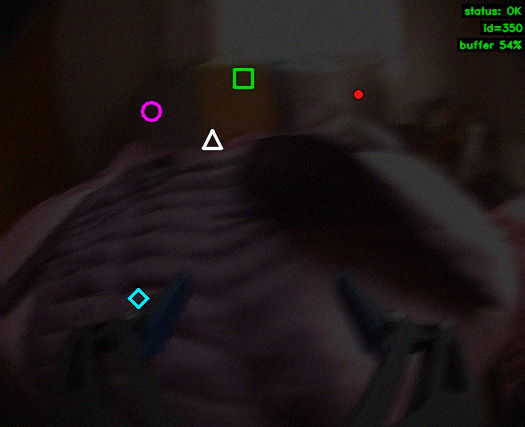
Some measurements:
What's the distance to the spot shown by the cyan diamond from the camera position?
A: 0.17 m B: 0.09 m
A: 0.17 m
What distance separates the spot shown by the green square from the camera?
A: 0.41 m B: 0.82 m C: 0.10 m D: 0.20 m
B: 0.82 m
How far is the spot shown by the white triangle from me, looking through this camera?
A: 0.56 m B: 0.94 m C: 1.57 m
B: 0.94 m
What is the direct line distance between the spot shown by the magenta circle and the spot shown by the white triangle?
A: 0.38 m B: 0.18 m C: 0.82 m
A: 0.38 m
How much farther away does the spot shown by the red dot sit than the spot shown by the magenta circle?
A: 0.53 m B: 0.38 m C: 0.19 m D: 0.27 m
B: 0.38 m
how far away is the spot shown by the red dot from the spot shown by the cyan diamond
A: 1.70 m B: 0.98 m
A: 1.70 m
